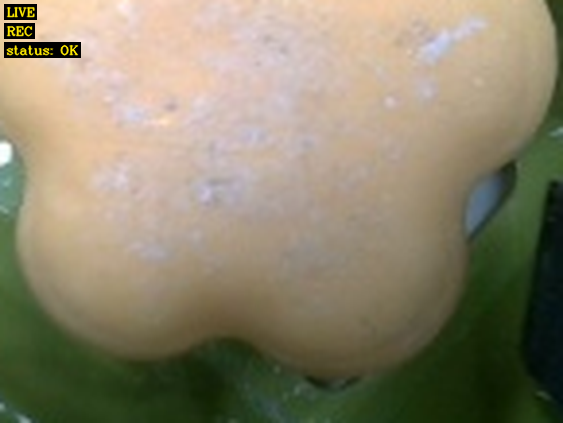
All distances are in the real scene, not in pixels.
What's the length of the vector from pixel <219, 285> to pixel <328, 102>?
roughly 19mm
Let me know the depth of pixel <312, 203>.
roughly 78mm
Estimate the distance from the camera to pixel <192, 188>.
roughly 76mm
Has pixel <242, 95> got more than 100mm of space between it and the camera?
nope
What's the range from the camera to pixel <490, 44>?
roughly 79mm
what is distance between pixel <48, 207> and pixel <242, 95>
roughly 21mm
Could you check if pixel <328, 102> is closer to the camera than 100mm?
yep
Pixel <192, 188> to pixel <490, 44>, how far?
roughly 30mm
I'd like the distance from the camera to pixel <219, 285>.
roughly 78mm
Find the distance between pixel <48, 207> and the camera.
roughly 76mm
